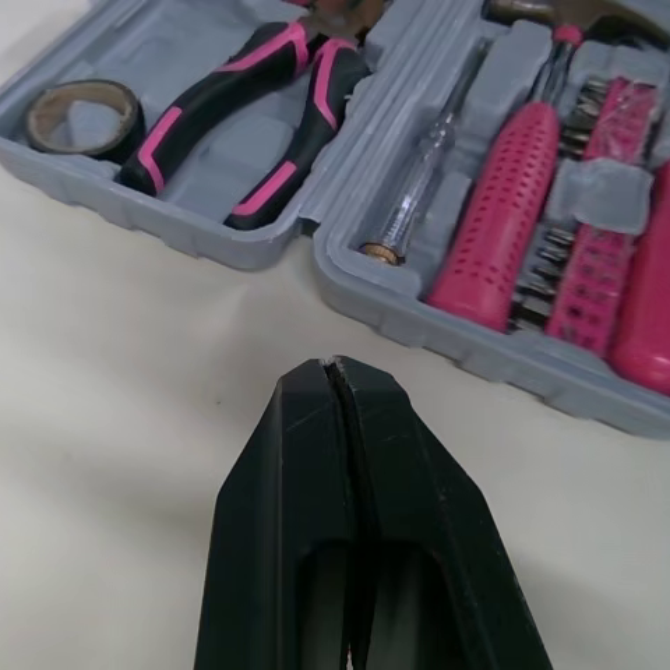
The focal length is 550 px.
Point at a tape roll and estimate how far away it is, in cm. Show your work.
Position in the image: (48, 112)
Opposite edges: (29, 109), (143, 126)
Span in the image = √((143 - 29)² + (126 - 109)²) = 115 px
Actual span ≈ 4.2 cm
Distance = focal length · actual span / span in the image = 550 · 4.2 / 115 = 20.1 cm
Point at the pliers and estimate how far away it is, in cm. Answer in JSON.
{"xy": [278, 55], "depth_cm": 21.0}
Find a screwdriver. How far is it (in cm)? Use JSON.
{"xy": [669, 303], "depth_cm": 15.5}
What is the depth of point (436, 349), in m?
0.16
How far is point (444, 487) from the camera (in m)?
0.07
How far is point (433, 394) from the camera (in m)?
0.16
